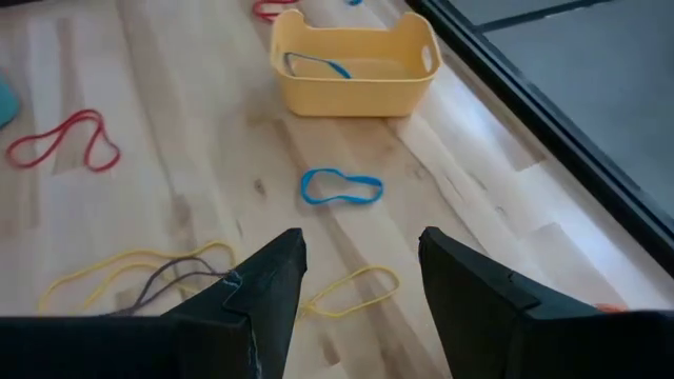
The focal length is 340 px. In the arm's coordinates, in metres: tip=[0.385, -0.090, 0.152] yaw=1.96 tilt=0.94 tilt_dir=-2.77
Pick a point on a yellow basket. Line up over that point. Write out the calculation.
Yellow basket: at (390, 58)
Where the gripper would land: (345, 336)
Offset right in the image ~ 0.052 m
Offset up in the image ~ 0.288 m
Image right, in the arm's axes = (cos(yaw), sin(yaw)) = (cos(1.96), sin(1.96)) = (-0.379, 0.925)
Image up, in the arm's axes = (-sin(yaw), cos(yaw)) = (-0.925, -0.379)
Move = offset right * image right + offset up * image up = 0.052 * (-0.379, 0.925) + 0.288 * (-0.925, -0.379) = (-0.286, -0.061) m
Target = tip + move = (0.385, -0.090) + (-0.286, -0.061) = (0.099, -0.151) m
Distance to move = sqrt((-0.286)**2 + (-0.061)**2) = 0.292 m
Lined up before moving (within 0.02 m)? 0.292 >= 0.02, so no
